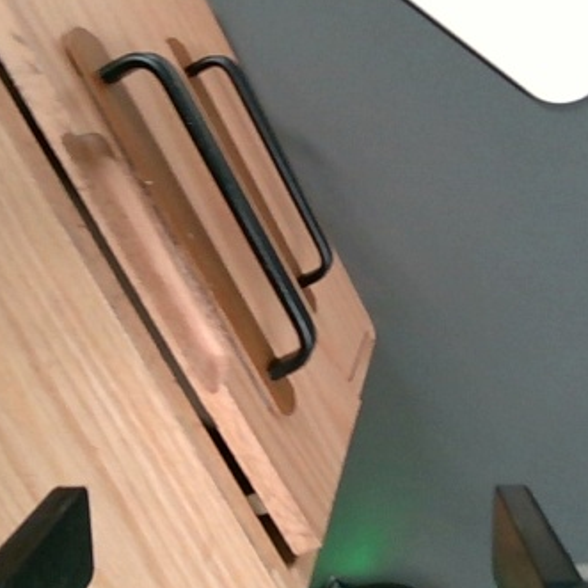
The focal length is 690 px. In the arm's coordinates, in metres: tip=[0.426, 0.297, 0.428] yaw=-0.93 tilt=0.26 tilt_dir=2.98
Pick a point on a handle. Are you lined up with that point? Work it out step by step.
Handle: pixel (151, 63)
Spot straight below the gripper: (418, 166)
Error right in the picture ≈ -0.100 m
Error up in the picture ≈ 0.092 m
Picture right, in the arm's axes = (cos(yaw), sin(yaw)) = (cos(-0.93), sin(-0.93)) = (0.598, -0.802)
Picture up, in the arm's axes = (-sin(yaw), cos(yaw)) = (0.802, 0.598)
Move = error right * picture right + error up * picture up = -0.100 * (0.598, -0.802) + 0.092 * (0.802, 0.598) = (0.014, 0.135) m
Target = tip + move = (0.426, 0.297) + (0.014, 0.135) = (0.440, 0.432) m
Length of the move = sqrt(0.014^2 + 0.135^2) = 0.136 m
Lined up (within 0.02 m)? 0.136 >= 0.02, so no
